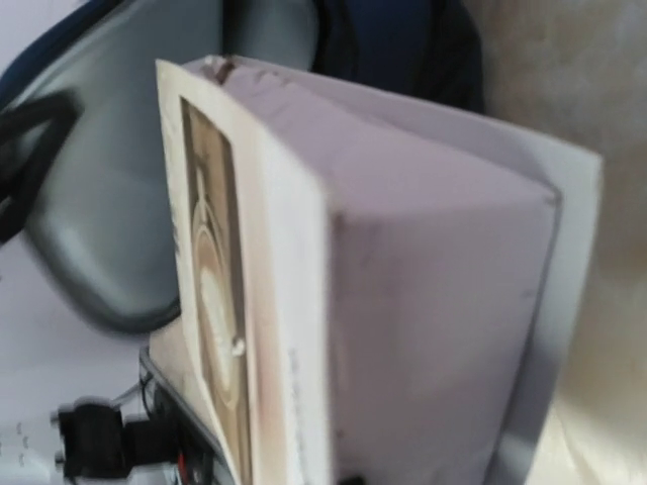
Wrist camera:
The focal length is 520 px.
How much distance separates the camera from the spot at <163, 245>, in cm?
34.3
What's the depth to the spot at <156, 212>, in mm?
321
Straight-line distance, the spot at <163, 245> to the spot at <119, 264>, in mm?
34
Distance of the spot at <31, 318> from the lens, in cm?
67.9
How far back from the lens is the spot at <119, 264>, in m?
0.322
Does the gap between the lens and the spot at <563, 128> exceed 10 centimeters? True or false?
True
